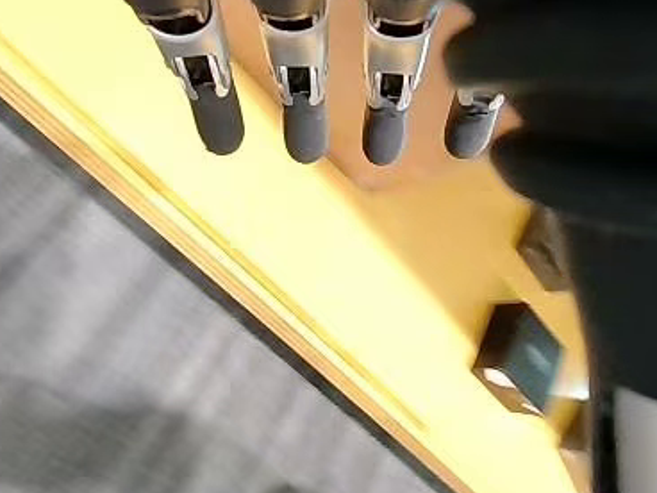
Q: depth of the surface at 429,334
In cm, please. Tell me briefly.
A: The surface at 429,334 has a depth from the camera of 61.5 cm.
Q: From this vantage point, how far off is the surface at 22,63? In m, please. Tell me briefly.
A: The depth of the surface at 22,63 is 0.402 m.
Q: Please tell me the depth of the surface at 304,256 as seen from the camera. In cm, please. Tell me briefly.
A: In this image, the depth of the surface at 304,256 is roughly 52.6 cm.
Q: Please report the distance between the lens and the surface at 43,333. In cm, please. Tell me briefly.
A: In camera coordinates, the surface at 43,333 has a depth of 57.0 cm.
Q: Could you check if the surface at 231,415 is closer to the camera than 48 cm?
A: no
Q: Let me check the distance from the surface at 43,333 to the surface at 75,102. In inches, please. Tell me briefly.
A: Measured in 3D, the distance from the surface at 43,333 to the surface at 75,102 is 10.5 in.
